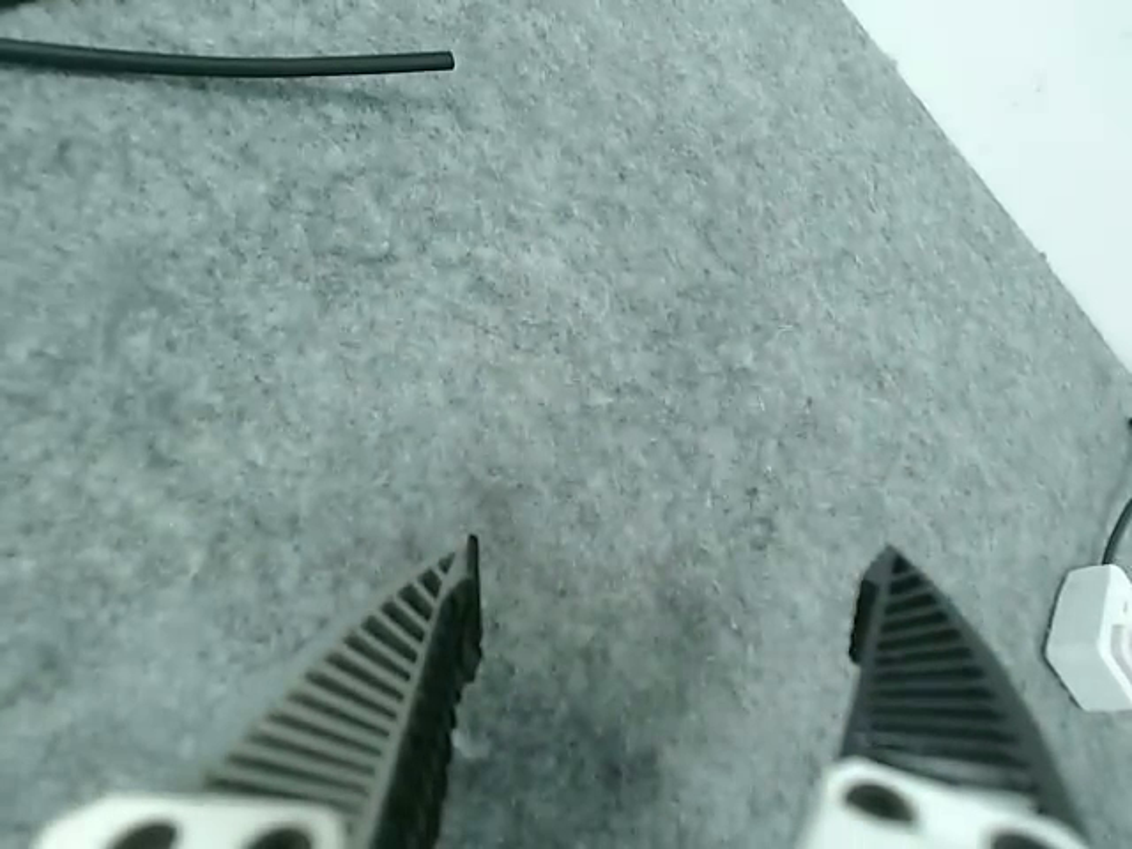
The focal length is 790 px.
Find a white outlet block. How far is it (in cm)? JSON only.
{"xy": [1090, 632], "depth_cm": 23.1}
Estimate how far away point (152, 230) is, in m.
0.136
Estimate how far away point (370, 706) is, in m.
0.090
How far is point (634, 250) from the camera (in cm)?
19.3
